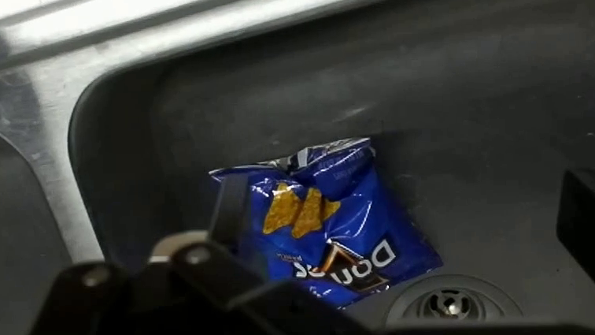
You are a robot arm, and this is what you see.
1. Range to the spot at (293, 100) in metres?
Roughly 0.421 m.
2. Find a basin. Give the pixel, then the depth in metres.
(497, 89), 0.397 m
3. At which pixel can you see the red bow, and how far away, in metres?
I can't tell, because I don't see any red bow.
